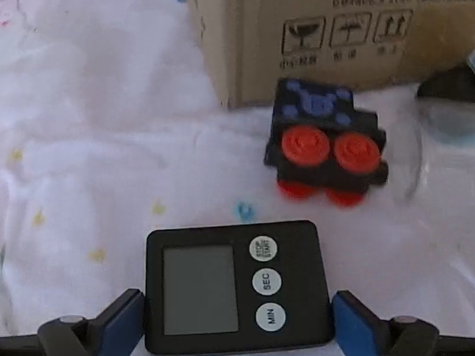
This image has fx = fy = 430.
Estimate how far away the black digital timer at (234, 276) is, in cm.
16.0
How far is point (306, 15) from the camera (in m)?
0.171
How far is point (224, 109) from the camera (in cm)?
21.2
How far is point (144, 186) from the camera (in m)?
0.187
